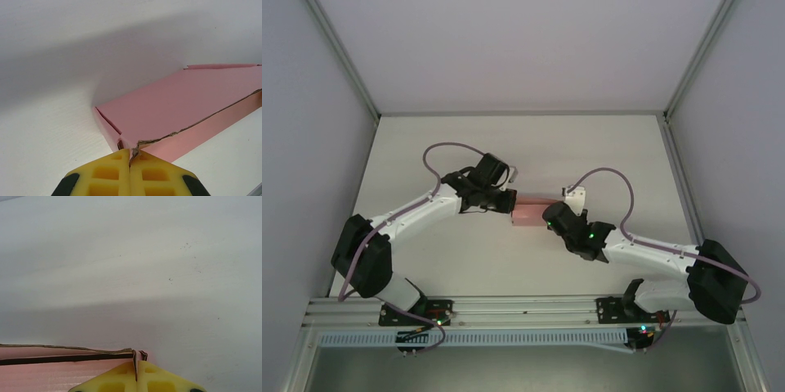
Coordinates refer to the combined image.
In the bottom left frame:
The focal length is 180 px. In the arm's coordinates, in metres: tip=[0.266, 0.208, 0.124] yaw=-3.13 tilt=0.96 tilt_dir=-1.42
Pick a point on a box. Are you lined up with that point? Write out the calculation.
Box: at (42, 379)
Going straight down, the gripper lands at: (155, 383)
Error right in the picture: about -0.140 m
Error up in the picture: about 0.007 m
Picture right, in the arm's axes = (cos(yaw), sin(yaw)) = (cos(-3.13), sin(-3.13)) = (-1.000, -0.012)
Picture up, in the arm's axes = (-sin(yaw), cos(yaw)) = (0.012, -1.000)
Move = error right * picture right + error up * picture up = -0.140 * (-1.000, -0.012) + 0.007 * (0.012, -1.000) = (0.140, -0.005) m
New position = tip + move = (0.266, 0.208) + (0.140, -0.005) = (0.406, 0.203) m
Length of the move = sqrt(0.140^2 + (-0.005)^2) = 0.140 m
Lined up (within 0.02 m)? 0.140 >= 0.02, so no
